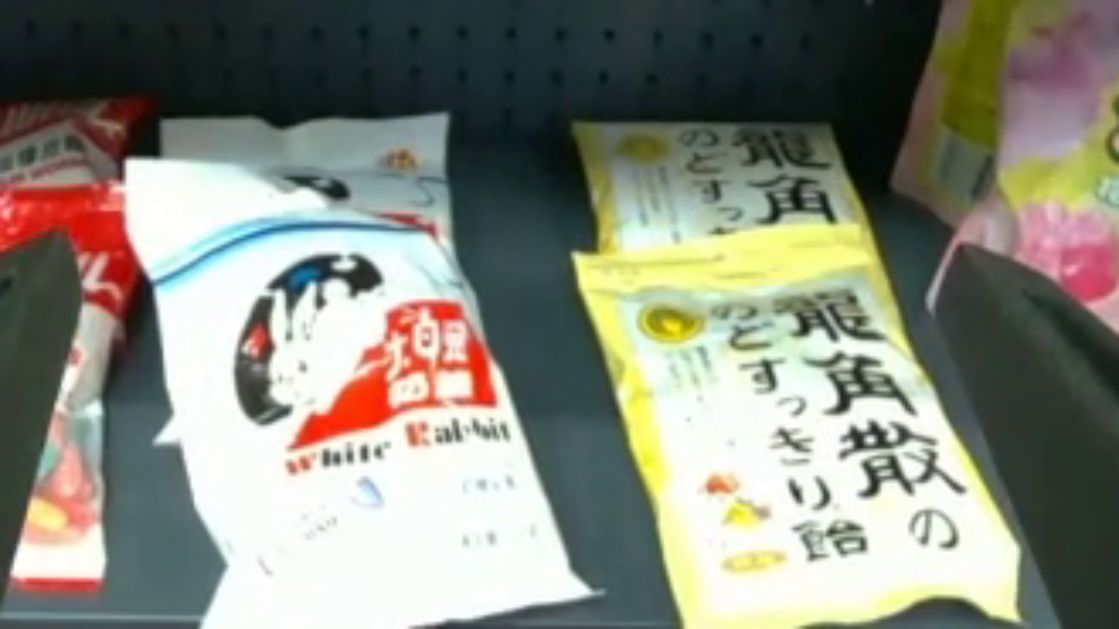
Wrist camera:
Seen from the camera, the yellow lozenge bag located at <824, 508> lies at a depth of 350 mm.
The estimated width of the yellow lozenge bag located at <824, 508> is 106 mm.
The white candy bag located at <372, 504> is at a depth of 329 mm.
